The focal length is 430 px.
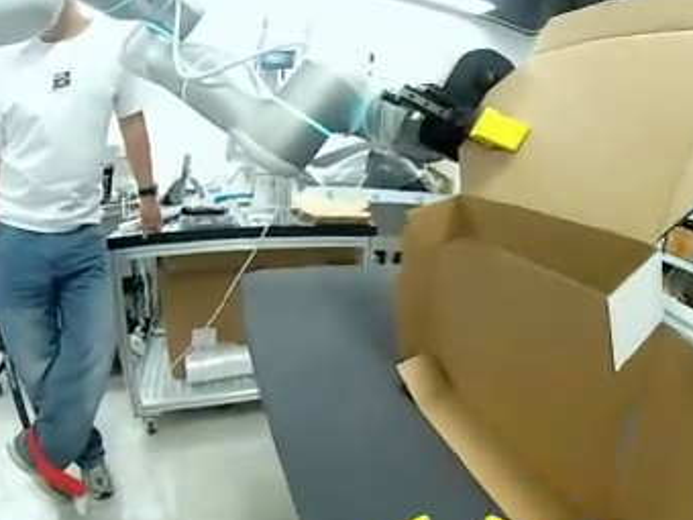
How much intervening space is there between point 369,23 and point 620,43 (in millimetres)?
3442

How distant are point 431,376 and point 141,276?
230.6 cm

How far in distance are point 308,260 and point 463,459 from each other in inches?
53.07

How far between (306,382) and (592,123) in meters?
0.33

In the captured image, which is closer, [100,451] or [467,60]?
[467,60]

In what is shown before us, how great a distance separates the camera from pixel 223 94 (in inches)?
22.10

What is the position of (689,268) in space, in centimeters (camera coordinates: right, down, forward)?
(221.2, -6.4, 216.9)

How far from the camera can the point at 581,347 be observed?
0.683 ft

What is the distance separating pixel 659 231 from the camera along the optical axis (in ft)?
0.48

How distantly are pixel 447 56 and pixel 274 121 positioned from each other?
3.38m

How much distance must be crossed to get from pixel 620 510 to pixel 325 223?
1.38 metres

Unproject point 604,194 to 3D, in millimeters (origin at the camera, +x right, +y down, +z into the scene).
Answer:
(123, -38, 183)

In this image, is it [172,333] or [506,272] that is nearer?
[506,272]

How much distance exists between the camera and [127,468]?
1235 mm

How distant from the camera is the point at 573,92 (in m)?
0.23

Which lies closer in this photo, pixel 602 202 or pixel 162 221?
pixel 602 202

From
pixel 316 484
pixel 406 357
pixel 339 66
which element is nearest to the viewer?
pixel 316 484

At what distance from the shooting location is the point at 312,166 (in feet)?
10.52

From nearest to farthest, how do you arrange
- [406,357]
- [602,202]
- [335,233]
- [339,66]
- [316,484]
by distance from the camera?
[602,202], [316,484], [406,357], [339,66], [335,233]

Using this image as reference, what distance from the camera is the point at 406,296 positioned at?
0.39 meters

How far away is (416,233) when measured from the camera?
35.8 cm

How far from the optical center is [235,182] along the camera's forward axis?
2.81 metres

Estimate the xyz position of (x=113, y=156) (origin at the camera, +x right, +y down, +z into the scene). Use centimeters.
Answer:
(-172.3, -82.8, 274.9)
